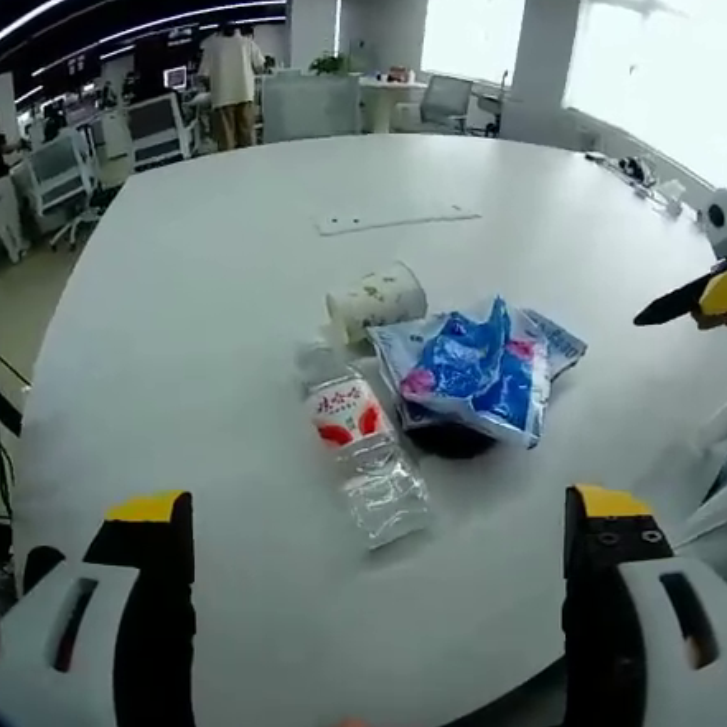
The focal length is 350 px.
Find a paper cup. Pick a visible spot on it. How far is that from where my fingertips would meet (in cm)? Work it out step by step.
Where the fingertips would meet: at (372, 475), depth ≈ 12.4 cm
Paper cup: at (388, 295), depth ≈ 31.7 cm
Ahead = object depth − fingertip depth = 31.7 − 12.4 = 19.3 cm
Right of the fingertips ≈ 1.1 cm
Down from the fingertips ≈ -9.2 cm
Straight-line distance = √(ahead² + right² + down²) = √(19.3² + 1.1² + (-9.2)²) = 21.4 cm
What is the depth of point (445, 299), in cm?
41.1
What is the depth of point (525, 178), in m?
0.793
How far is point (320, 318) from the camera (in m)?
0.375
